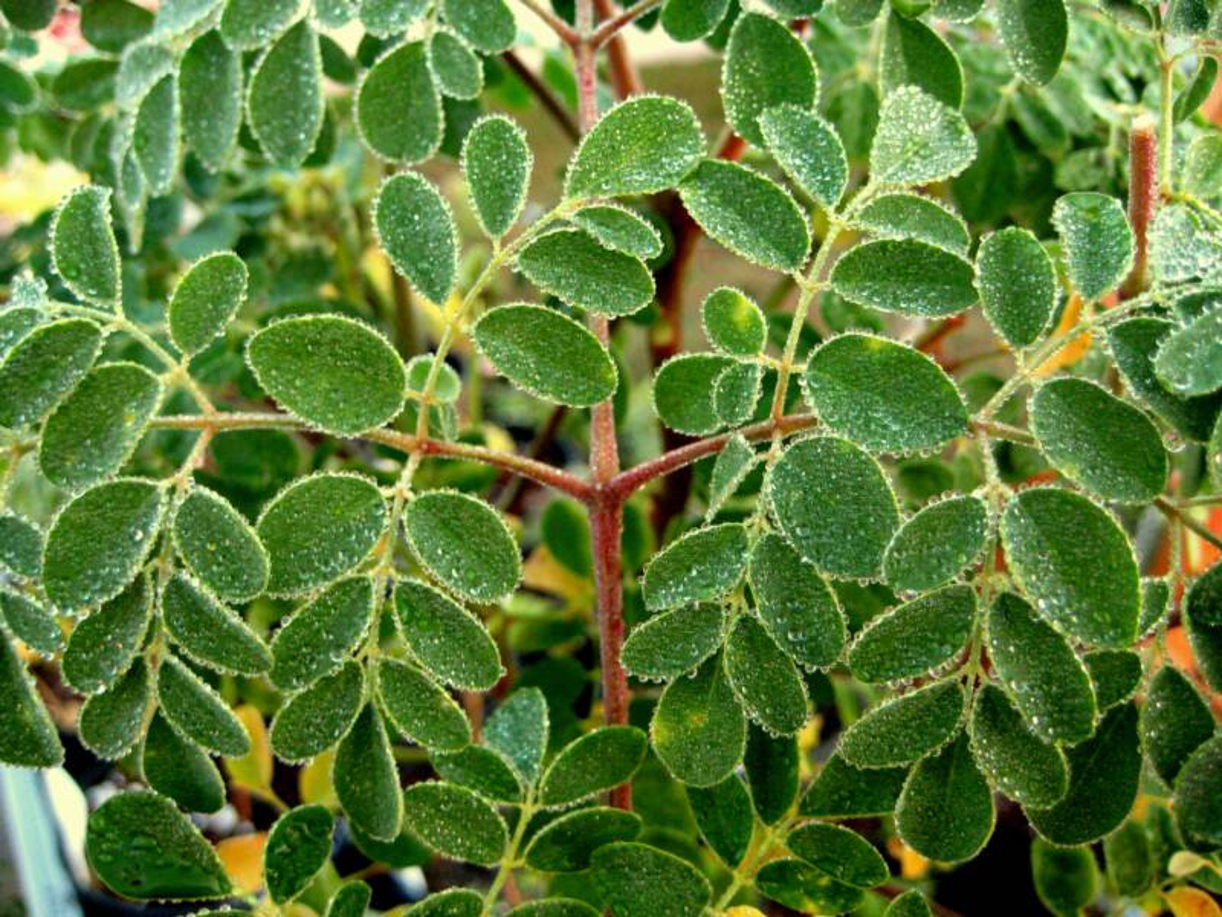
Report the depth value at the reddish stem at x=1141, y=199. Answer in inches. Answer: I'd say 9.2 inches.
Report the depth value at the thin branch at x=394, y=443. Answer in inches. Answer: I'd say 8.9 inches.
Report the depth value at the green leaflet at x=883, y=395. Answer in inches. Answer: I'd say 8.2 inches.
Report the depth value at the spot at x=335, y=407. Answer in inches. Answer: I'd say 8.4 inches.
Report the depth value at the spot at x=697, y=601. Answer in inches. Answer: I'd say 8.6 inches.
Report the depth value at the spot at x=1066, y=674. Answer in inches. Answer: I'd say 8.0 inches.
